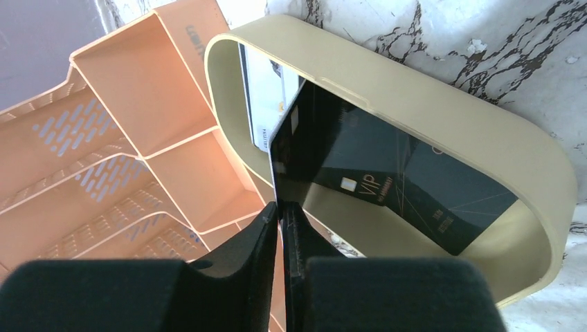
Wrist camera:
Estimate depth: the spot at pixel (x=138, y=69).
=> I'd estimate 22.8 centimetres.
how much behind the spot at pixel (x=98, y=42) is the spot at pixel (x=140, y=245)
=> It's 25.1 centimetres farther away.
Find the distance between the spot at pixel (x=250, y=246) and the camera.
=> The spot at pixel (x=250, y=246) sits about 8.7 centimetres away.
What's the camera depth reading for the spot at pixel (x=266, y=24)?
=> It's roughly 14.8 centimetres from the lens.
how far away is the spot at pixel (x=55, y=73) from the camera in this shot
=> The camera is 37.6 centimetres from the spot at pixel (x=55, y=73).
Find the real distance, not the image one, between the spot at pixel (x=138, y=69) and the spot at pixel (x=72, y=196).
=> Approximately 27.7 centimetres.
